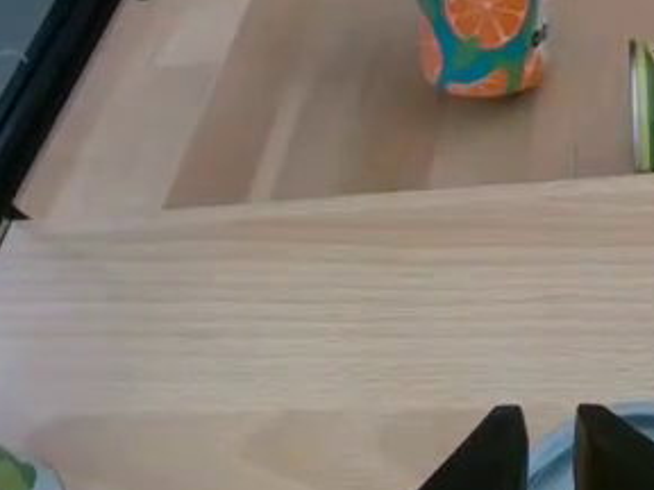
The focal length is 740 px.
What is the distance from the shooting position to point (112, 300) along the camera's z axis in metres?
0.317

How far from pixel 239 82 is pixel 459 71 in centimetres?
14.9

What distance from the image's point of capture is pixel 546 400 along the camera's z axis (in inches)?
8.80

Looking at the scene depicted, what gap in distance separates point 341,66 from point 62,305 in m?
0.194

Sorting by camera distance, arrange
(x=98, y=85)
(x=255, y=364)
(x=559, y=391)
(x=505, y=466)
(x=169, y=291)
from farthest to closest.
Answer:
(x=98, y=85) > (x=169, y=291) > (x=255, y=364) > (x=559, y=391) > (x=505, y=466)

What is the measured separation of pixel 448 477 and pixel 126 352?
0.782ft

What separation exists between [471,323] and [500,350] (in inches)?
0.61

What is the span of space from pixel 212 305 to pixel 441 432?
0.109m

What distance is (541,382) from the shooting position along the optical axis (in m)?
0.228

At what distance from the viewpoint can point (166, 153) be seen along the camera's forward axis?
0.430m

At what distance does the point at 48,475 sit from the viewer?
0.269 metres

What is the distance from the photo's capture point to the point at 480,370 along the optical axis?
0.783 feet

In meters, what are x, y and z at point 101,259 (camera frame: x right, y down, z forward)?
(-0.092, 0.007, 0.333)

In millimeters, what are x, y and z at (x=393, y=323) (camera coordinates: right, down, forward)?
(24, 28, 262)

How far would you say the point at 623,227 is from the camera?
9.80 inches

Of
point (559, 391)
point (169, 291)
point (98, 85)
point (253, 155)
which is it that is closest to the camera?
point (559, 391)

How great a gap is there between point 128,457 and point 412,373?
104 mm

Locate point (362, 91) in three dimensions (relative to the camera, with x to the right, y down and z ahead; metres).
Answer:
(0.021, -0.081, 0.404)

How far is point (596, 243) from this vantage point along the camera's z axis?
0.250 metres

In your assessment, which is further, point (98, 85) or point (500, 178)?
point (98, 85)

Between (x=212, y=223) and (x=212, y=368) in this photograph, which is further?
(x=212, y=223)

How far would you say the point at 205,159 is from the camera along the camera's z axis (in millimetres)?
417

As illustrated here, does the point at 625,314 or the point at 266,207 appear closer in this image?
the point at 625,314
